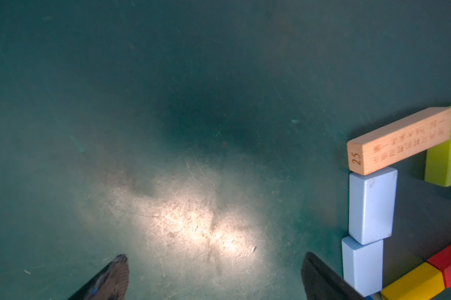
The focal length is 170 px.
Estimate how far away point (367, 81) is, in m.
0.127
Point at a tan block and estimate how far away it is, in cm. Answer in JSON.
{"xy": [400, 140], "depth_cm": 12.9}
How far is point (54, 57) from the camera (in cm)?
9.8
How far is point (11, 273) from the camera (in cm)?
12.8
